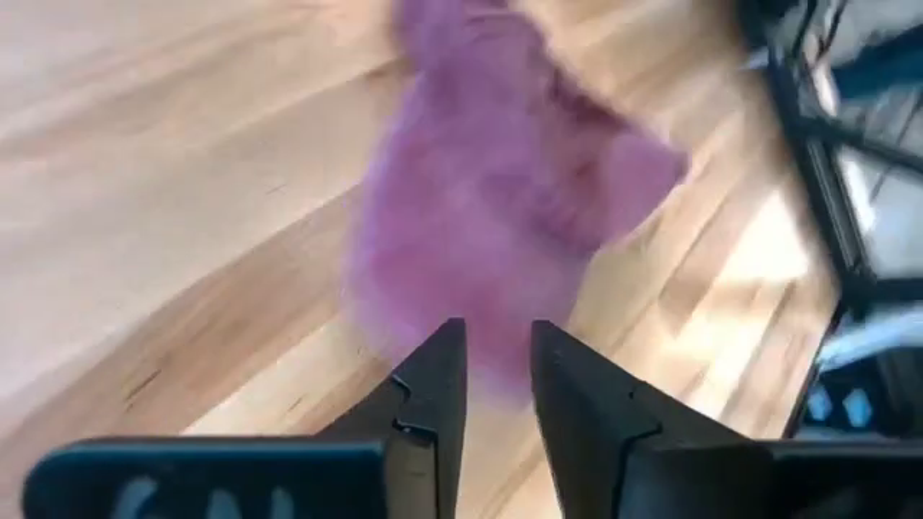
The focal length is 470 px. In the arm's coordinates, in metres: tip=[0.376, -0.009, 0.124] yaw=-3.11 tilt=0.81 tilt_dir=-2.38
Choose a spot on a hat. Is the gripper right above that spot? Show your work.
Hat: at (491, 202)
Going straight down, the gripper lands at: (318, 342)
Offset right in the picture ≈ 0.084 m
Offset up in the picture ≈ 0.073 m
Picture right, in the arm's axes = (cos(yaw), sin(yaw)) = (cos(-3.11), sin(-3.11)) = (-1.000, -0.032)
Picture up, in the arm's axes = (-sin(yaw), cos(yaw)) = (0.032, -1.000)
Move = offset right × picture right + offset up × picture up = 0.084 × (-1.000, -0.032) + 0.073 × (0.032, -1.000) = (-0.082, -0.076) m
Target = tip + move = (0.376, -0.009) + (-0.082, -0.076) = (0.294, -0.085) m
Distance to move = √((-0.082)² + (-0.076)²) = 0.112 m
Lined up (within 0.02 m)? 0.112 ≥ 0.02, so no
